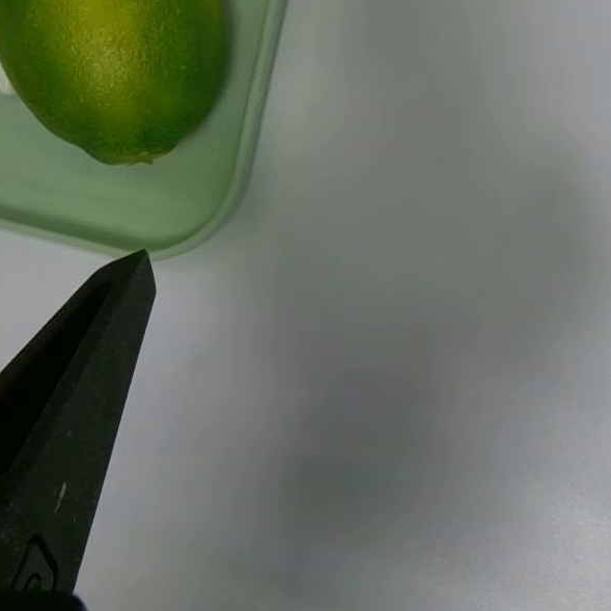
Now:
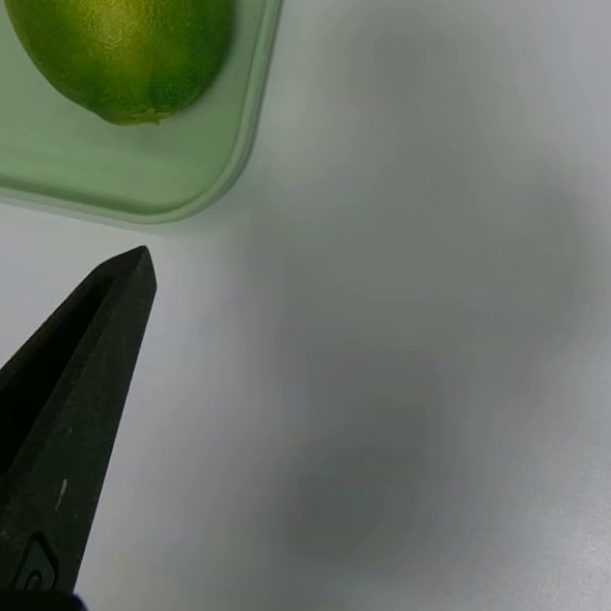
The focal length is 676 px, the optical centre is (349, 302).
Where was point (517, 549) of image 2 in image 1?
[514, 595]
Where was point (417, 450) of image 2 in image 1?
[415, 495]
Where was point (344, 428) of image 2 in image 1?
[342, 471]
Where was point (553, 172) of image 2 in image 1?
[557, 217]
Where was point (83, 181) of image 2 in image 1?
[75, 213]
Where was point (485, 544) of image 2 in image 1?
[483, 589]
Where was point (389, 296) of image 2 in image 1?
[388, 338]
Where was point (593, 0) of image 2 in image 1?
[601, 40]
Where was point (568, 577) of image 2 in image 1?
out of view
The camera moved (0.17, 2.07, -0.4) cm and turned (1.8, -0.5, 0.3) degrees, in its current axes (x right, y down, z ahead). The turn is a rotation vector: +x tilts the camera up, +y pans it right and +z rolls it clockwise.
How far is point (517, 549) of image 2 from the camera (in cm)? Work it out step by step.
Match in image 1: (514, 595)
Lens distortion: small
Without the rotation = (514, 595) rotated by (-1.8, 0.5, -0.3) degrees = (524, 620)
Shift in y = 620 − 549 = 71 px
Pixels from centre = 620 − 302 = 318 px
Depth = (focal length × move down − pixels from centre × move ahead) ÷ shift = (676 × 2.07 − 318 × (-0.4)) ÷ 71 = (1399.32 − (-127.2)) ÷ 71 = 1526.52 ÷ 71 = 21.5 cm
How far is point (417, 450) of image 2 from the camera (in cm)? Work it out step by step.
Match in image 1: (415, 495)
Lens distortion: small
Without the rotation = (415, 495) rotated by (-1.8, 0.5, -0.3) degrees = (423, 518)
Shift in y = 518 − 450 = 68 px
Pixels from centre = 518 − 302 = 216 px
Depth = (focal length × move down − pixels from centre × move ahead) ÷ shift = (676 × 2.07 − 216 × (-0.4)) ÷ 68 = (1399.32 − (-86.4)) ÷ 68 = 1485.72 ÷ 68 = 21.8 cm
